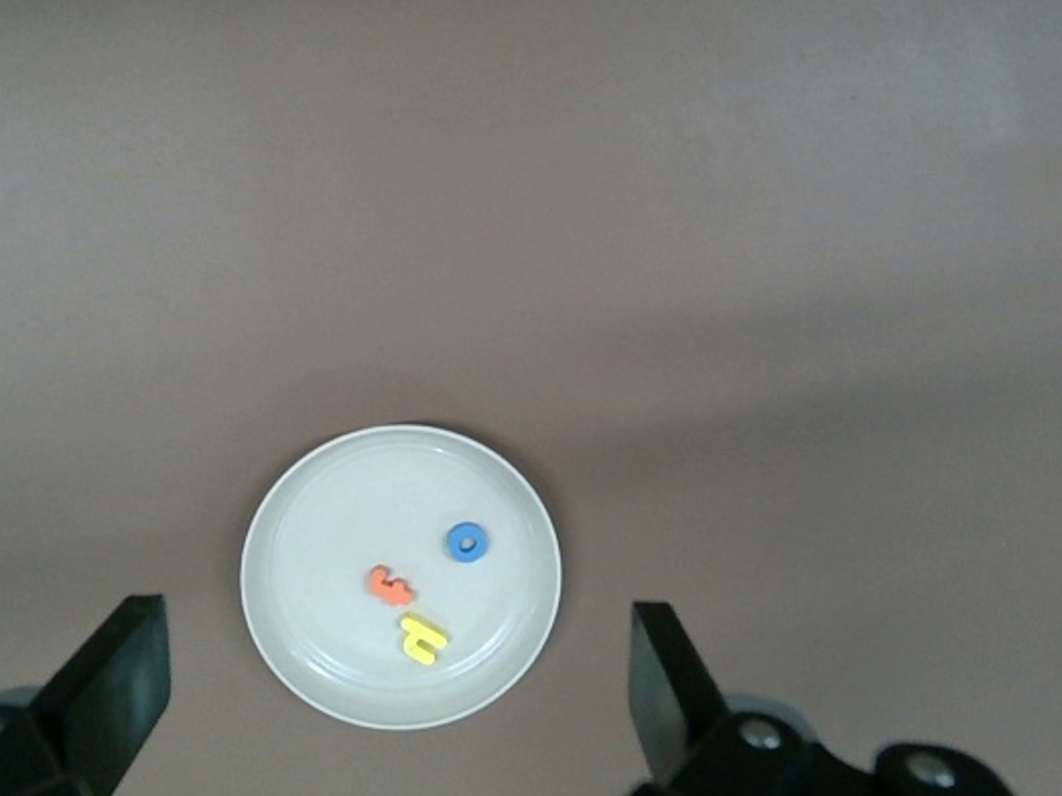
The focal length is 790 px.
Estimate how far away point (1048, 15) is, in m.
0.485
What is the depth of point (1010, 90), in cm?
48.9
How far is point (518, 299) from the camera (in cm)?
49.2
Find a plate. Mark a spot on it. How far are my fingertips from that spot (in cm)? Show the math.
Where the fingertips would meet: at (406, 618), depth ≈ 16.4 cm
Plate: at (401, 561), depth ≈ 50.6 cm
Ahead = object depth - fingertip depth = 50.6 - 16.4 = 34.2 cm
Right of the fingertips ≈ -2.6 cm
Down from the fingertips ≈ 8.8 cm
Total distance = sqrt(ahead^2 + right^2 + down^2) = sqrt(34.2^2 + (-2.6)^2 + 8.8^2) = 35.4 cm
